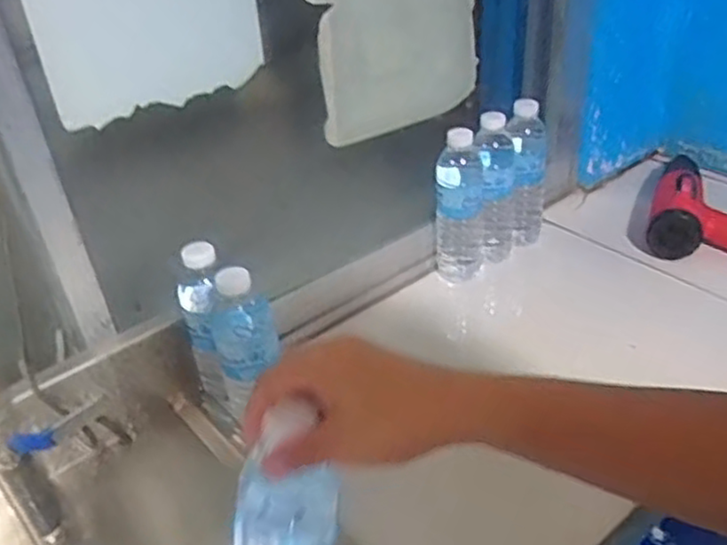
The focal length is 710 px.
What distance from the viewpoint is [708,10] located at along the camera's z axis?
1024mm

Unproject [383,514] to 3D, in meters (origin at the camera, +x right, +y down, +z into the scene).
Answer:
(0.018, 0.209, 0.599)

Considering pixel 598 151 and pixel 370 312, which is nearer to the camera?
pixel 370 312

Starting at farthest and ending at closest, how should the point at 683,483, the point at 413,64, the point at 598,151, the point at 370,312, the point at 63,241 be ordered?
1. the point at 598,151
2. the point at 370,312
3. the point at 413,64
4. the point at 63,241
5. the point at 683,483

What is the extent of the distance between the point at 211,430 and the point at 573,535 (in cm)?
37.0

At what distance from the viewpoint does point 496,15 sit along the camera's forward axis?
1143 mm

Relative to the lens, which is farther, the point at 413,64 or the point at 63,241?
the point at 413,64

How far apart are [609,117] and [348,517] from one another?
30.50 inches

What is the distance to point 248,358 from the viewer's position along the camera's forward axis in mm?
666

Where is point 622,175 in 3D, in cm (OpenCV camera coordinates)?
(42.5, -15.8, 114.6)

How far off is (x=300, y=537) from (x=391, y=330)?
21.70 inches

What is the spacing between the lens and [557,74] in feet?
3.72

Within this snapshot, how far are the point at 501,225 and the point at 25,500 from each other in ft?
2.23

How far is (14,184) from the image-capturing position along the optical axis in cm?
60.9

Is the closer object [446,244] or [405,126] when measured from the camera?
[405,126]

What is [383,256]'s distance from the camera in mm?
937

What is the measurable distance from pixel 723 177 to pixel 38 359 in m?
1.01

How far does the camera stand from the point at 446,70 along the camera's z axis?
2.849 ft

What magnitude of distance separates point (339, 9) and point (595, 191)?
57.5 centimetres

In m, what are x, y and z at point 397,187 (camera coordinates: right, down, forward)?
(0.045, -0.109, 0.915)

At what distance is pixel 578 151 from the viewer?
112.3cm

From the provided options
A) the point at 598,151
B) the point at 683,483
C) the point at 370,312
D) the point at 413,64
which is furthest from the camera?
the point at 598,151

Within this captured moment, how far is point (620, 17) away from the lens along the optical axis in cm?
104.0
